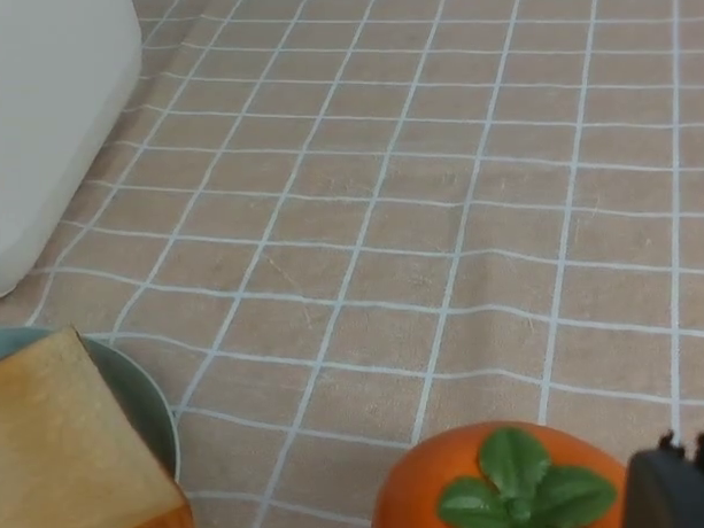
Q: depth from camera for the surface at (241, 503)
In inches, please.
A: 15.1 in
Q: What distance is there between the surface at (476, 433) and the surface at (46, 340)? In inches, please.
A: 7.2 in
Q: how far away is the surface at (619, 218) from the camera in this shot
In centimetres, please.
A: 50.0 cm
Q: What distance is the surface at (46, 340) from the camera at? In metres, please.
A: 0.414 m
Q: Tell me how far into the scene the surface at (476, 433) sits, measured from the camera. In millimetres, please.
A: 332 mm
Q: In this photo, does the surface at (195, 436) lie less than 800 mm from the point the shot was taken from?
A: yes
